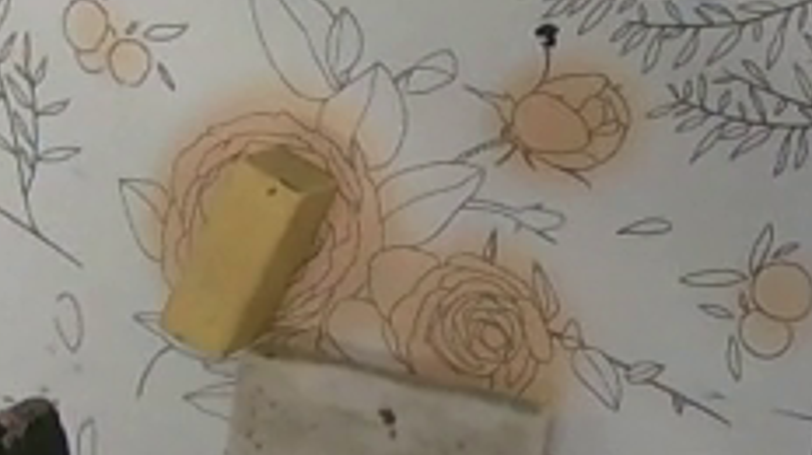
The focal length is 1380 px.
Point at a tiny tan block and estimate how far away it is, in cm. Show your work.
Position in the image: (274, 194)
Opposite edges: (206, 355), (291, 152)
Apparent size = sqrt((291 - 206)^2 + (355 - 152)^2) = 220 px
Physical size: about 3.6 cm
Distance from the camera = focal length * physical size / apparent size = 1380 * 3.6 / 220 = 22.6 cm
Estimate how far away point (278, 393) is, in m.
0.234
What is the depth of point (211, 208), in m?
0.245
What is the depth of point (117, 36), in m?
0.244
